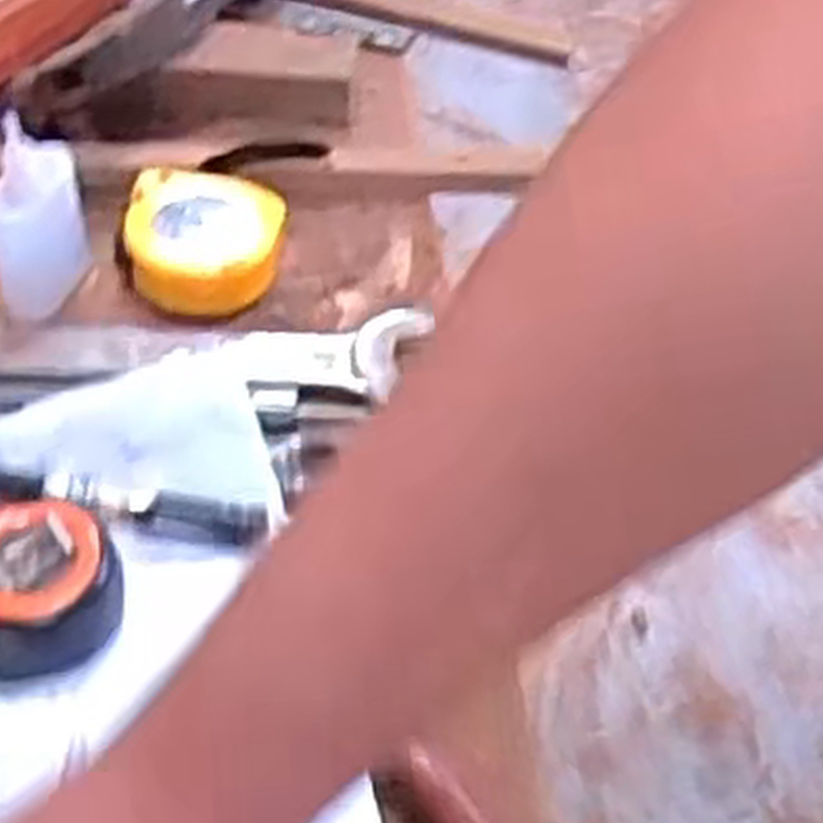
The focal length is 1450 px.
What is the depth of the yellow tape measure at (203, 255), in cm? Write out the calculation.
Opposite edges: (119, 245), (284, 245)
Actual span ≈ 7.3 cm
Span in pixels = 284 - 119 = 165 px
Depth = focal length · actual span / span in pixels = 1450 · 7.3 / 165 = 64.2 cm
